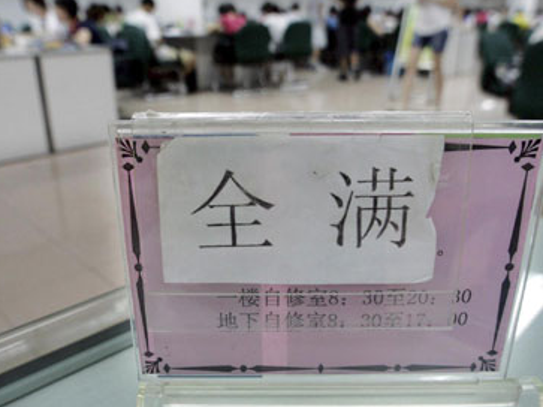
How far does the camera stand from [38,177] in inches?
108

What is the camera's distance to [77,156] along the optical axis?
3.20 meters

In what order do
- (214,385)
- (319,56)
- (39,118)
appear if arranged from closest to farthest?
(214,385)
(39,118)
(319,56)

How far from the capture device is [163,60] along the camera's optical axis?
542 cm

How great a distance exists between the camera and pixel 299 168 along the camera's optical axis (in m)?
0.41

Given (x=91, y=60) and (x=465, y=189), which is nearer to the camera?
(x=465, y=189)

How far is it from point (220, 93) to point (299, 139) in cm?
550

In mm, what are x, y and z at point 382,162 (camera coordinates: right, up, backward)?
(103, 38, -408)

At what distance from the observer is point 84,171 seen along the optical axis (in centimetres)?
285

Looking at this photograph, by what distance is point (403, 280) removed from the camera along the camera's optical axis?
444mm

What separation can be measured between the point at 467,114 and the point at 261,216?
216mm

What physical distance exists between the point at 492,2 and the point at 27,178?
26096 mm

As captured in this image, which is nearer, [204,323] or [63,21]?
[204,323]

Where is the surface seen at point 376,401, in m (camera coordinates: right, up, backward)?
(0.12, -0.23, -0.50)

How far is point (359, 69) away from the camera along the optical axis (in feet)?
23.4

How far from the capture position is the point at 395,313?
0.48m

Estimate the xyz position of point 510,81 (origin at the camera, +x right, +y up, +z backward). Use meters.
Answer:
(1.86, 0.95, -3.34)

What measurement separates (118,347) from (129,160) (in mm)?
423

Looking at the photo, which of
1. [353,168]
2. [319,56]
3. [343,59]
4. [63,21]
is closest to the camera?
[353,168]

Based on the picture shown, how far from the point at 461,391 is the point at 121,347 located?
1.67 feet

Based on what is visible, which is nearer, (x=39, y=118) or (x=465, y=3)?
(x=39, y=118)

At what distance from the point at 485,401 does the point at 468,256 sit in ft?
0.63

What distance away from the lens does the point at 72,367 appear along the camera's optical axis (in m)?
0.69
